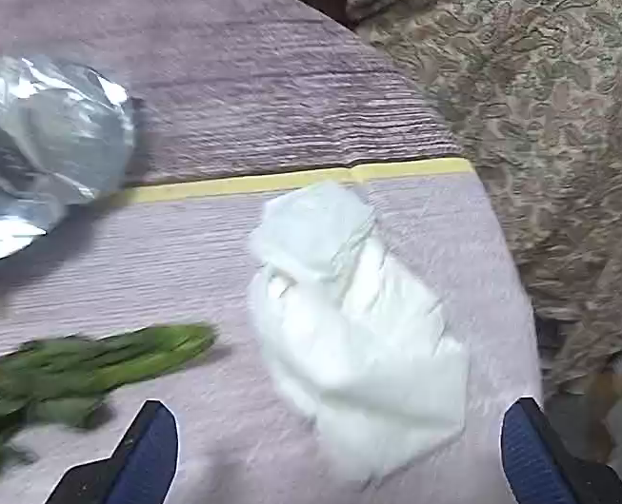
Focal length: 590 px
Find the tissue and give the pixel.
356,319

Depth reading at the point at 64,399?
That's 152 mm.

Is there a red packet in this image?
no

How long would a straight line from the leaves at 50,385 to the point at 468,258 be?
Just about 154 mm.

